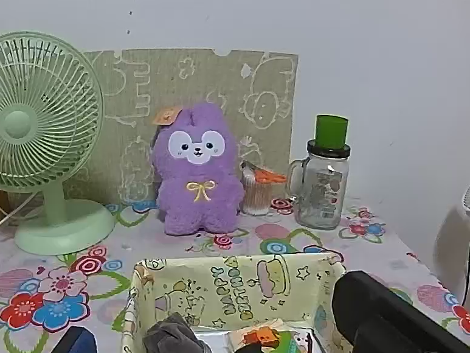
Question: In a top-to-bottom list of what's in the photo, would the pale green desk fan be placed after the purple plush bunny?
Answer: No.

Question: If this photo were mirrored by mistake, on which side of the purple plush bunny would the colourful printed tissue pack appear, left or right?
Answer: Left.

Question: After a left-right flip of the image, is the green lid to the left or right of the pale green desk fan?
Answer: Left.

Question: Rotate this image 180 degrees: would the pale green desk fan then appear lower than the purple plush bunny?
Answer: Yes.

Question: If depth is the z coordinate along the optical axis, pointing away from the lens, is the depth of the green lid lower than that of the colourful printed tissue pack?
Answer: No.

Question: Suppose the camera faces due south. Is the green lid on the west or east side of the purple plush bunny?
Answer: West.

